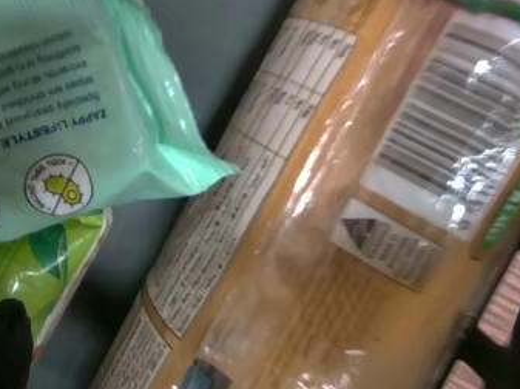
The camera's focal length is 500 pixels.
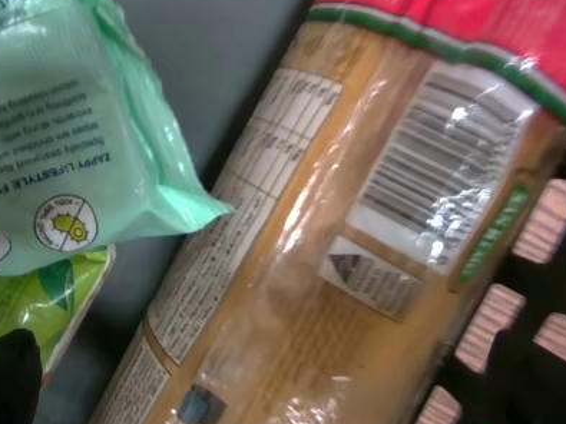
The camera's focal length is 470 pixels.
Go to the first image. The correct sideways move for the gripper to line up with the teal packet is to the left.
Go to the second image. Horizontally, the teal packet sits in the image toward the left.
